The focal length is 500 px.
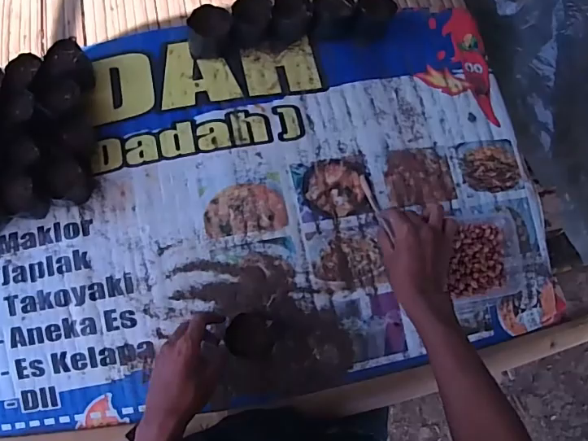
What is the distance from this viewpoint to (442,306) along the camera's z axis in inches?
21.75

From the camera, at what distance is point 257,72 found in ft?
2.382

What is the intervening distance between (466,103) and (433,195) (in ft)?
0.584

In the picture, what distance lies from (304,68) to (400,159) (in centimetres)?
19.8

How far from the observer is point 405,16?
78.8cm

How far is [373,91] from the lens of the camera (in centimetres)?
74.8

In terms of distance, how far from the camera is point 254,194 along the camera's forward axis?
682 millimetres

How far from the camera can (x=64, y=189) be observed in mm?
589

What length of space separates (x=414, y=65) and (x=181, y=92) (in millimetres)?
368

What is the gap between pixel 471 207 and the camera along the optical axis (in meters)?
0.729

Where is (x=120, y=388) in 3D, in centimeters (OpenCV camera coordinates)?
(-23.1, 22.2, 61.0)

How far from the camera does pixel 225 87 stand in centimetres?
71.4

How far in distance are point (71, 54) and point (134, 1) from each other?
164 millimetres

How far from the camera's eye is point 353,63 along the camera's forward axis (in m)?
0.754

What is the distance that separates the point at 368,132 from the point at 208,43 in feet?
0.889

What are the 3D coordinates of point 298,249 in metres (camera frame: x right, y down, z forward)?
(0.006, 0.040, 0.677)

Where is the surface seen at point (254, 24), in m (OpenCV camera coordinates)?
(-0.053, -0.285, 0.683)

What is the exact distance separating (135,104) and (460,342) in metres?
0.540
